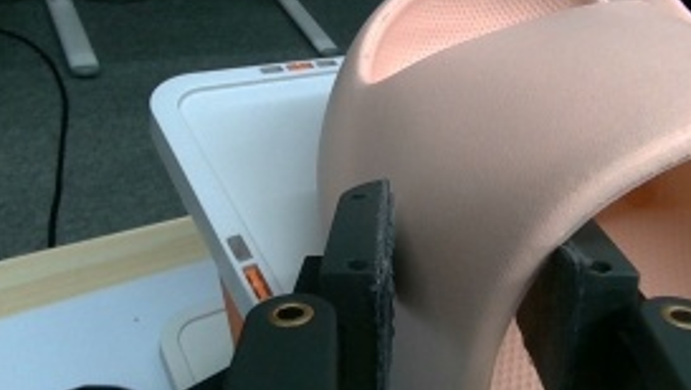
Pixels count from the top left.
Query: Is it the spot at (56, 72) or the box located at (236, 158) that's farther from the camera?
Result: the spot at (56, 72)
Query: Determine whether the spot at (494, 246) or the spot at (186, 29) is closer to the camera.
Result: the spot at (494, 246)
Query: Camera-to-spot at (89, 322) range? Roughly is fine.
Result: 327 millimeters
